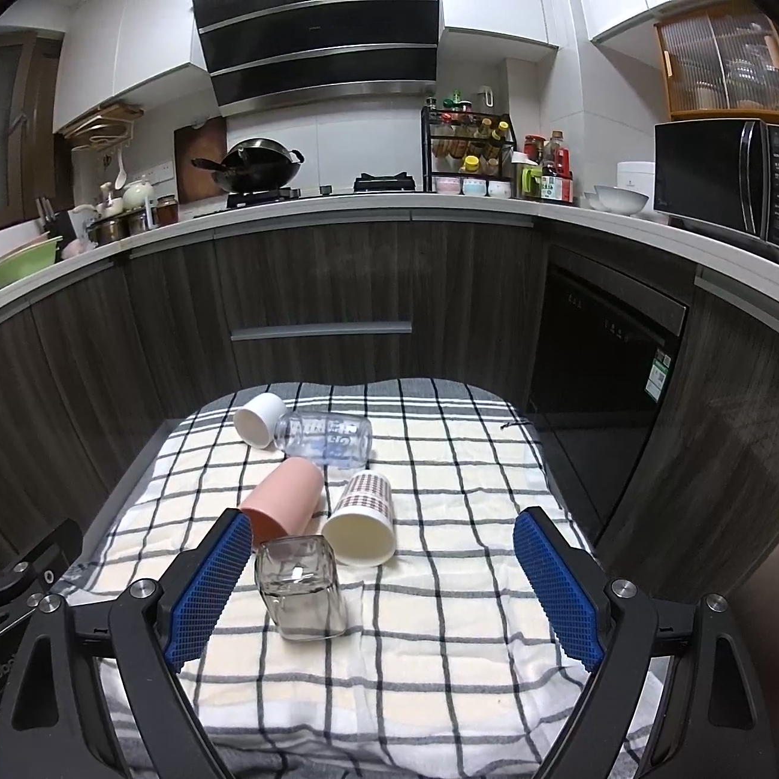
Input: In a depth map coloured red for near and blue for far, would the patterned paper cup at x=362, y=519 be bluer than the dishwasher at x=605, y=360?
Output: no
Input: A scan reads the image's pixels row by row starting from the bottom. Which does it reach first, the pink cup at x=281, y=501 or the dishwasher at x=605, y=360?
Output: the pink cup
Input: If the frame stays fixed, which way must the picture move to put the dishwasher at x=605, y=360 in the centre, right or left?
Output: left
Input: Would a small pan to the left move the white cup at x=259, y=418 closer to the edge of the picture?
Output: no
